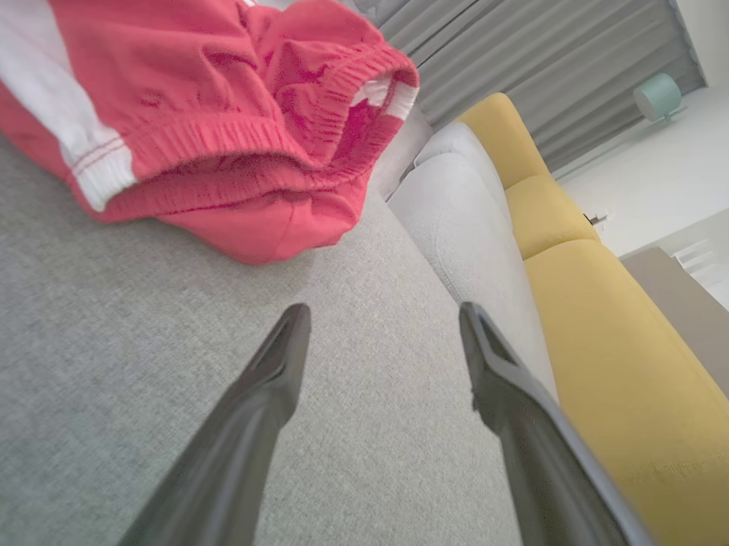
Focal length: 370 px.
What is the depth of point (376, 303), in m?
0.284
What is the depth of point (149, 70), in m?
0.125
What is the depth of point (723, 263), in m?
1.731
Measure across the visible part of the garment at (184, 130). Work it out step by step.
True size ≈ 17.3 cm
Opposite edges: (1, 130), (397, 130)
Size in pixels = 397 - 1 = 396 px
